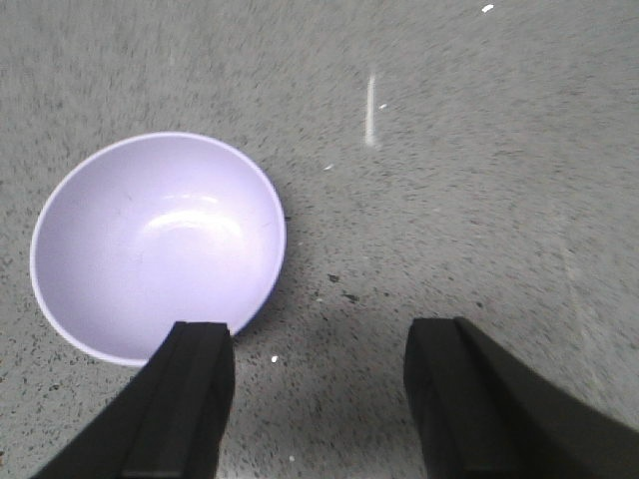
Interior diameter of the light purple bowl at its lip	0.12 metres
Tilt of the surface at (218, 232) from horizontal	14 deg
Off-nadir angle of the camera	22 deg
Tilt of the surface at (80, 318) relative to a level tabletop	61 deg
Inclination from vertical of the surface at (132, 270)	76 deg
